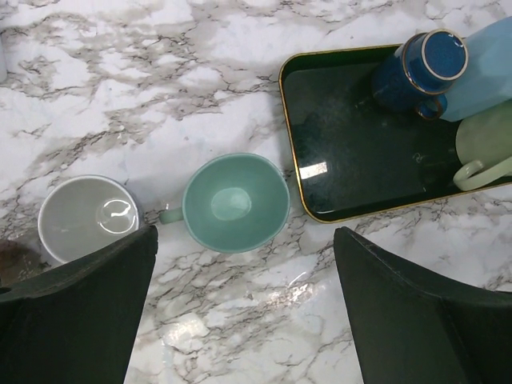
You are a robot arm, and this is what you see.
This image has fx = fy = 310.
Prompt: Jaw opening for the dark blue mug?
[A] 3.6 cm
[B] 6.5 cm
[C] 2.0 cm
[D] 11.6 cm
Response: B

Prompt: Tell me the distance between the camera and the tray.
[A] 36.2 cm
[B] 65.2 cm
[C] 117.4 cm
[D] 20.1 cm
Response: A

Prompt: Tell me how wide the teal cup is.
[A] 16.6 cm
[B] 8.7 cm
Response: B

